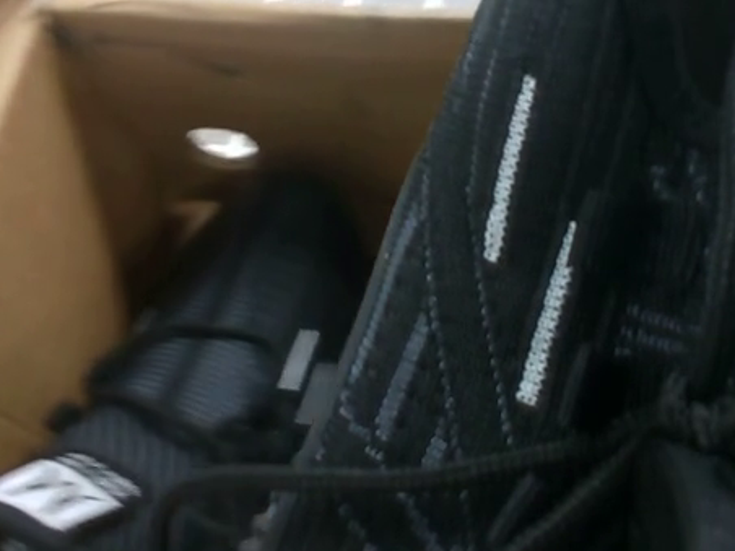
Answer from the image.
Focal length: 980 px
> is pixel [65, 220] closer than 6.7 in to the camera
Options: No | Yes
No
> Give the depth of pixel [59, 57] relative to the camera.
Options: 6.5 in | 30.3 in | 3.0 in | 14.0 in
14.0 in
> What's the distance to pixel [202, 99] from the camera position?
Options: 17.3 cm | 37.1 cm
37.1 cm
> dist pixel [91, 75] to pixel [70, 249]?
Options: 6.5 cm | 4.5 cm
6.5 cm
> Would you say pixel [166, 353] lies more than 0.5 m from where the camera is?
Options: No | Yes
No
